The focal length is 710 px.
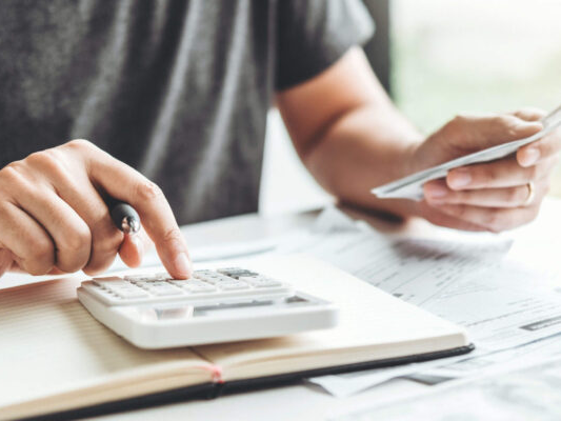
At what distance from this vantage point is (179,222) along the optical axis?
45.6 inches

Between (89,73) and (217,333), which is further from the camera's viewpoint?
(89,73)

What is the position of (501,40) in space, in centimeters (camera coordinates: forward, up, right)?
(353, 86, 112)

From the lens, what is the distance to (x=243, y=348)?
0.42 meters

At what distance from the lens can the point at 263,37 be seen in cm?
122

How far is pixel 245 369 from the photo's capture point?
1.34ft

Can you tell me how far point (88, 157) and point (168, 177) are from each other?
0.59 meters

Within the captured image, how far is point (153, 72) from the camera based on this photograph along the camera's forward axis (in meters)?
1.12

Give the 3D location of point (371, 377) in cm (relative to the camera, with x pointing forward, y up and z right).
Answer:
(42, -10, 5)

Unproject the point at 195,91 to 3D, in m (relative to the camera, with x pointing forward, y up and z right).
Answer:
(1.17, 0.20, -0.14)

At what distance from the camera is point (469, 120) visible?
755 mm

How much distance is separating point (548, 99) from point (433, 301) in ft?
11.3

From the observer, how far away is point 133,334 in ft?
1.33

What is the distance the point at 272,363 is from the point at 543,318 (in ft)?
0.73

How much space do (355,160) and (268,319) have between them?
0.64m

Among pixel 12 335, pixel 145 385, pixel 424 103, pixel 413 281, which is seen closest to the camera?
pixel 145 385

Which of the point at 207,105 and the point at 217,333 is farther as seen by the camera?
the point at 207,105

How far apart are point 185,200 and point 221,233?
27cm

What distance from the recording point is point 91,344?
1.44ft

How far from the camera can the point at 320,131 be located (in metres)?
1.20

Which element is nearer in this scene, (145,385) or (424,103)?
(145,385)

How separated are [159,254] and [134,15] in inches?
26.2

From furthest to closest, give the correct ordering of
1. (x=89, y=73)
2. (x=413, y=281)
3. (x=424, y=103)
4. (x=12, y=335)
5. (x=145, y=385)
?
(x=424, y=103), (x=89, y=73), (x=413, y=281), (x=12, y=335), (x=145, y=385)
